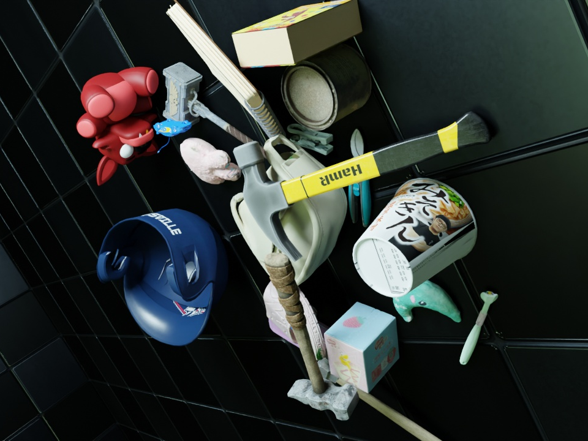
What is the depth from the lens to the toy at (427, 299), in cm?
81.4
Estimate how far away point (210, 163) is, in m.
0.948
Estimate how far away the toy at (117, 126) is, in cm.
103.6
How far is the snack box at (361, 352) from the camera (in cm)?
91.1
